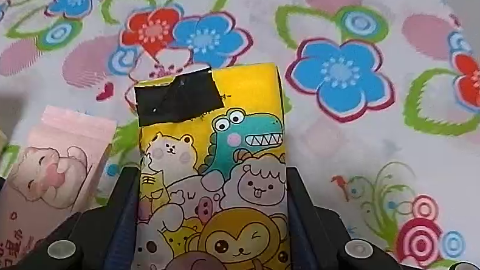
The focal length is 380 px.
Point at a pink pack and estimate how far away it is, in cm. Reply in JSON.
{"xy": [51, 181], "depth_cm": 13.3}
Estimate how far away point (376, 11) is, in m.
0.31
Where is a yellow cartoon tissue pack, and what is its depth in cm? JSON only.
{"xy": [213, 222], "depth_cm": 9.9}
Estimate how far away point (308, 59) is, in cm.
27.5
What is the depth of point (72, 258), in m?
0.07
